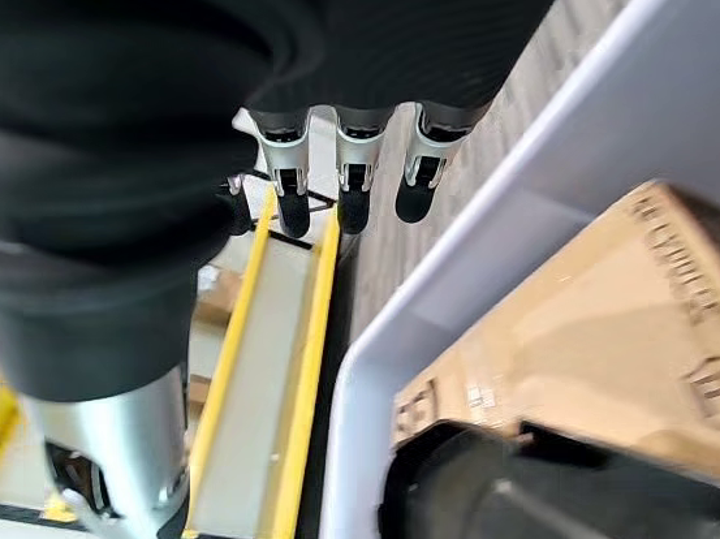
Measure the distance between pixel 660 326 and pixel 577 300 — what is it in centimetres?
3.5

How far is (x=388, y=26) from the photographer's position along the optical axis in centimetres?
6.6

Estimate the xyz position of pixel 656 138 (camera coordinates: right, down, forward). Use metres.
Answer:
(0.123, -0.054, 0.183)

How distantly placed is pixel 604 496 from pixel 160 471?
5.35 inches

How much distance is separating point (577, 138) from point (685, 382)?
112 millimetres

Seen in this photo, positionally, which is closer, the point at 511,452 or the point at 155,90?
the point at 155,90

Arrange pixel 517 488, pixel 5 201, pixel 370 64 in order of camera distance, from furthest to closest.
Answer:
pixel 517 488, pixel 370 64, pixel 5 201

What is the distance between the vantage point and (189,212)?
2.38 inches

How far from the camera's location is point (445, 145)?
140 mm

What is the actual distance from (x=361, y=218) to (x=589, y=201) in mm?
117

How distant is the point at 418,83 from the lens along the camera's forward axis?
0.261 feet

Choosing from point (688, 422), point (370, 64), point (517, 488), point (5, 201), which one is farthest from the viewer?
point (517, 488)

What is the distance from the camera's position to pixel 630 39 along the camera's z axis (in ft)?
0.533

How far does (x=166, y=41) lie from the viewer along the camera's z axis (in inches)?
1.90

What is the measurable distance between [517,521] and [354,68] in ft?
0.575

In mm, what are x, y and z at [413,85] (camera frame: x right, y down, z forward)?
(10, -34, 80)

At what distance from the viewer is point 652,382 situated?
13.3 cm

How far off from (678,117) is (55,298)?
0.216 meters

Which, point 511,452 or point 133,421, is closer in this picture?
point 133,421

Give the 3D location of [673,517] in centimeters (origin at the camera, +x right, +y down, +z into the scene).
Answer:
(8.7, 6.9, 11.4)

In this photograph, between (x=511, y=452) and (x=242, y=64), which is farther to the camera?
(x=511, y=452)

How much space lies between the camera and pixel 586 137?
190mm

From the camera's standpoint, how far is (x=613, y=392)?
0.143m
